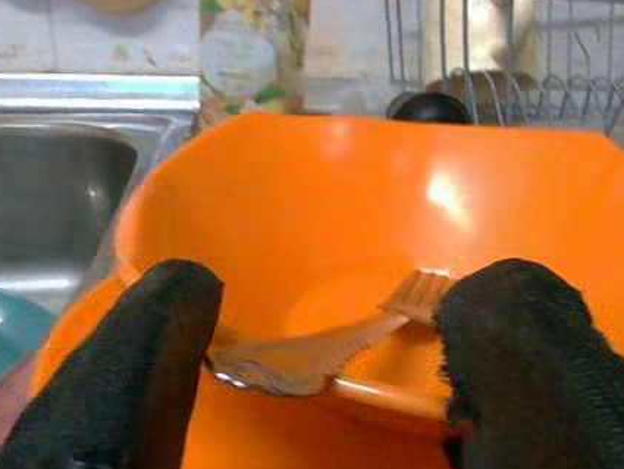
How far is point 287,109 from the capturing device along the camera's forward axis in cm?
43.4

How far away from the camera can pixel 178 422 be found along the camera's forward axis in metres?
0.08

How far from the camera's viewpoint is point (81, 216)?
46.3 cm

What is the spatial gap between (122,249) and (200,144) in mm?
95

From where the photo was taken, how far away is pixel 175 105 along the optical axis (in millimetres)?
512

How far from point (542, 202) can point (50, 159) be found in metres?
0.38

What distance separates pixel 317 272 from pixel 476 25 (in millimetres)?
280

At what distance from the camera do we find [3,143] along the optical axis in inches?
18.17

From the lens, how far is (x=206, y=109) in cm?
45.0

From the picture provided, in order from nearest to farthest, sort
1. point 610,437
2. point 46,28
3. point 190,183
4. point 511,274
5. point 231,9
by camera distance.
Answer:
point 610,437, point 511,274, point 190,183, point 231,9, point 46,28

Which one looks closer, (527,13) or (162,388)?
(162,388)

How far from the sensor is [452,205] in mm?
255

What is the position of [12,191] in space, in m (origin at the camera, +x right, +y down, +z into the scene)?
(-0.246, -0.035, 0.471)

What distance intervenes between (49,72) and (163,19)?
4.66 inches

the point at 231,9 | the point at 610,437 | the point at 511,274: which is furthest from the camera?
the point at 231,9

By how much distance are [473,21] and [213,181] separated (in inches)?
11.55

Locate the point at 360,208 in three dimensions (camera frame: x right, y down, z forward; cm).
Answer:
(2.1, -1.1, 25.6)

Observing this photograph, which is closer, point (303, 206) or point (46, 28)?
point (303, 206)

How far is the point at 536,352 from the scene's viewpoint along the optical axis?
7.5 cm

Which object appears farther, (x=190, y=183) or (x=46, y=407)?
(x=190, y=183)

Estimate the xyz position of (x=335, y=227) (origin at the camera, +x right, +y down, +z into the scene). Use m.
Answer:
(0.010, -0.003, 0.251)

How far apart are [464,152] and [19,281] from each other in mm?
381

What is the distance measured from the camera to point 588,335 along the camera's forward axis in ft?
0.24
